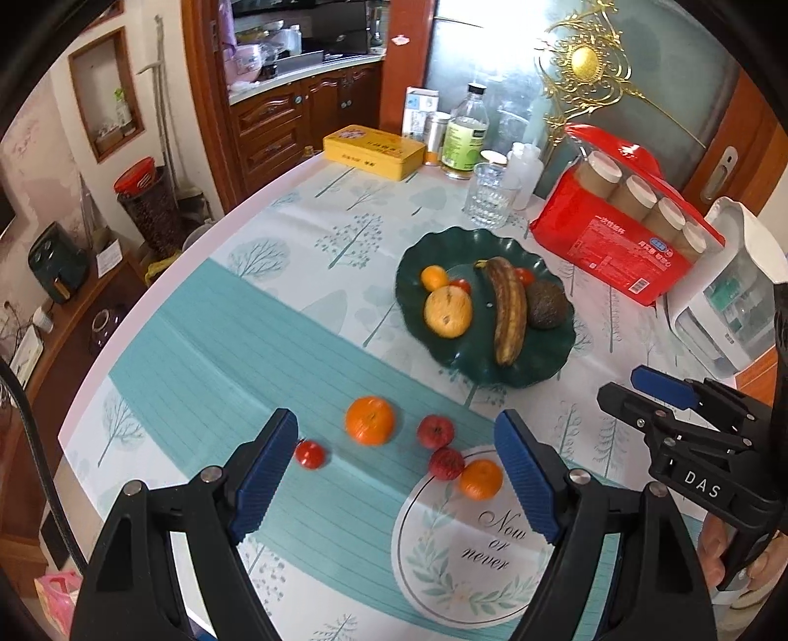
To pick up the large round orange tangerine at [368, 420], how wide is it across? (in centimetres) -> 5 cm
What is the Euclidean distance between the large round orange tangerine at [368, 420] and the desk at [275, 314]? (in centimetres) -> 18 cm
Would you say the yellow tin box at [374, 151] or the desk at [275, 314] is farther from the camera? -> the yellow tin box
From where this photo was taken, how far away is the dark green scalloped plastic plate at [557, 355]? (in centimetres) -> 33 cm
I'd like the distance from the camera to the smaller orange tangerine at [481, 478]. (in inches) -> 9 in
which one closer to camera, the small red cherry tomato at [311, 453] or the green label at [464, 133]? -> the small red cherry tomato
